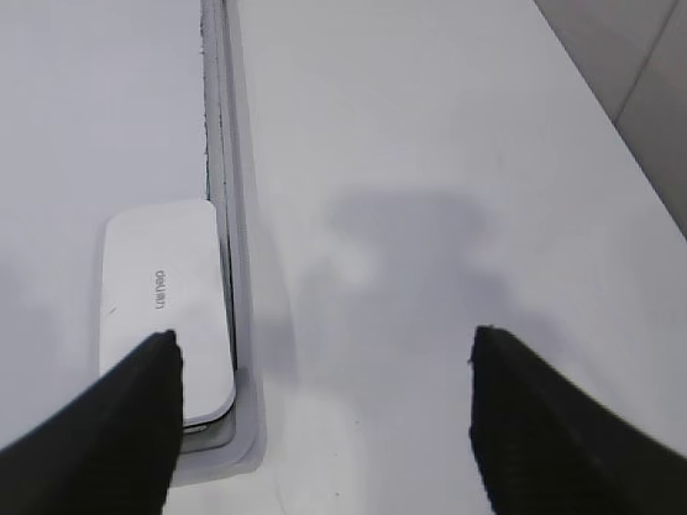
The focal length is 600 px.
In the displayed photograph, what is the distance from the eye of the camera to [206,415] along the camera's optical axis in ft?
0.903

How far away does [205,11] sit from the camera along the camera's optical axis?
50.7cm

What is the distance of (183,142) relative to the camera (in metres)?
0.416

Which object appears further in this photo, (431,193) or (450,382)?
(431,193)

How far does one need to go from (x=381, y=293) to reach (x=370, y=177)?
0.303 feet

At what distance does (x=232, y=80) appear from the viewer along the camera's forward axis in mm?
462

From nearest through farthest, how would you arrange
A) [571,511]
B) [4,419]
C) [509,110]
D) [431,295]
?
1. [571,511]
2. [4,419]
3. [431,295]
4. [509,110]

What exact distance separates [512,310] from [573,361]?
0.138 feet

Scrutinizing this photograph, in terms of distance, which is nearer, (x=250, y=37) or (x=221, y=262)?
(x=221, y=262)

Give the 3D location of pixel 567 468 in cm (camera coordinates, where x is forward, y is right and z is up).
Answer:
(8.0, 2.9, -2.7)

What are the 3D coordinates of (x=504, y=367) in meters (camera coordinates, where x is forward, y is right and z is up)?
(0.101, 0.026, -0.018)

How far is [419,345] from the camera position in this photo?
0.339m

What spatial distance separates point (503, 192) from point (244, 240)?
6.87 inches

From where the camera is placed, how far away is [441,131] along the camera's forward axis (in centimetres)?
43.8

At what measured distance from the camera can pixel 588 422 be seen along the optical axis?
8.6 cm

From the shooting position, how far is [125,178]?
396 millimetres

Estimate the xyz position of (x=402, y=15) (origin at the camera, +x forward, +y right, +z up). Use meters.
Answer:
(0.517, 0.050, 0.208)

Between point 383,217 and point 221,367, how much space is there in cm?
15.6

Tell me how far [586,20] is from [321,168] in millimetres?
282

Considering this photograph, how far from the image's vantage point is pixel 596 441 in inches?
3.19

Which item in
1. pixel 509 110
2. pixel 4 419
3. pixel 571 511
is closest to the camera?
pixel 571 511

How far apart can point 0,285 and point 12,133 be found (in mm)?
130
